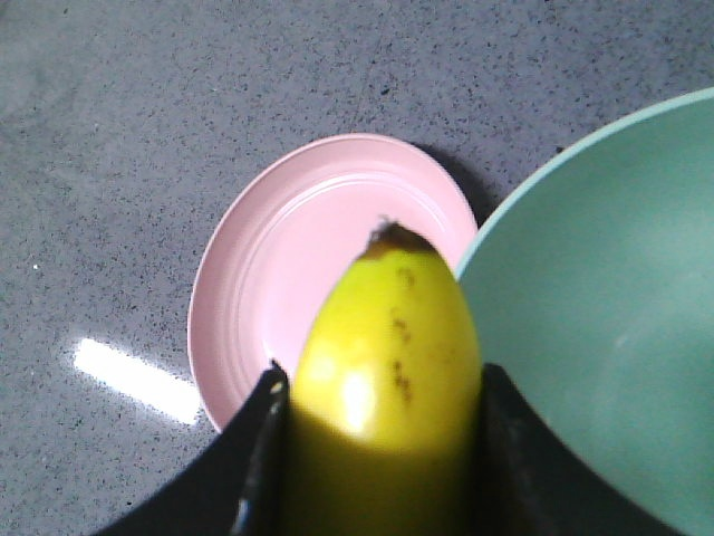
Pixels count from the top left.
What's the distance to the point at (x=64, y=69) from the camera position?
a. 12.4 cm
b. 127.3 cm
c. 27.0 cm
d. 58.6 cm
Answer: d.
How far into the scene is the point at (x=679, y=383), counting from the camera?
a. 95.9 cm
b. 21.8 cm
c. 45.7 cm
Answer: b.
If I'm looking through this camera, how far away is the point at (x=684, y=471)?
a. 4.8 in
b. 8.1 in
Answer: b.
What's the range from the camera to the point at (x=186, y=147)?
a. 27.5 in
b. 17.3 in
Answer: b.
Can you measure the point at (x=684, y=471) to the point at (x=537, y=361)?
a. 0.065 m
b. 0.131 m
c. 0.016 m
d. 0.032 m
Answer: a.
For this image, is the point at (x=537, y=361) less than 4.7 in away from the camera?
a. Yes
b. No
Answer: b.
